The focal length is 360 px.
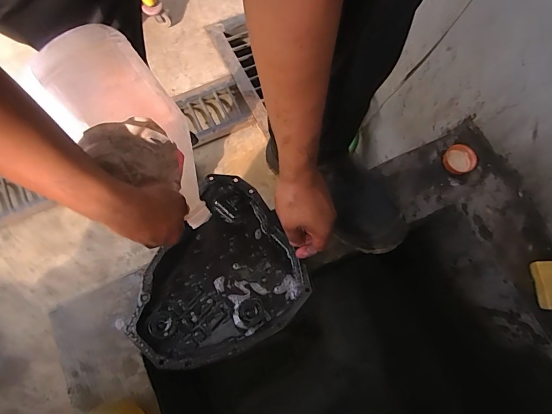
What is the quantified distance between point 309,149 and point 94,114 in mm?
249

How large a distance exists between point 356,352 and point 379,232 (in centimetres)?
66.0

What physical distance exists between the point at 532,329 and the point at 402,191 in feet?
1.003

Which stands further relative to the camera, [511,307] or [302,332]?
[302,332]

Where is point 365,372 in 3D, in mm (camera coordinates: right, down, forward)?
(259, 482, 1054)

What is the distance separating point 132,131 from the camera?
1.260ft

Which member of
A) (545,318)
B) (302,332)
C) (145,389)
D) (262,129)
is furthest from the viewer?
(262,129)

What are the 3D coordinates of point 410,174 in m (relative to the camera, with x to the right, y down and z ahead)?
(0.247, -0.059, 0.678)

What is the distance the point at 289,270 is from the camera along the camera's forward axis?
60.2 cm

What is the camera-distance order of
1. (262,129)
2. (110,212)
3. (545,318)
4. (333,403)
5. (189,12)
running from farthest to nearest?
(189,12)
(262,129)
(333,403)
(545,318)
(110,212)

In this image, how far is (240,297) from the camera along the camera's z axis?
1.909ft

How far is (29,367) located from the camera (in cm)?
97.6

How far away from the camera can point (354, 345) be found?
3.601 feet

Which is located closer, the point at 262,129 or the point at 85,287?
the point at 85,287

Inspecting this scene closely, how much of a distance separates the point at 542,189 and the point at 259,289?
1.624ft

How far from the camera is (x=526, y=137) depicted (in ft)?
1.989

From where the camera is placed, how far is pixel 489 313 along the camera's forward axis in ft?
2.326

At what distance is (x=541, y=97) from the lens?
1.849ft

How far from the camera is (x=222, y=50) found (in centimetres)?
136.4

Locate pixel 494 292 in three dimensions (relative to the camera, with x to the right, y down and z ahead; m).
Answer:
(0.387, 0.152, 0.659)

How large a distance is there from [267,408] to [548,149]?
0.892 meters

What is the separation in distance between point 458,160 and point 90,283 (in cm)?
102.4
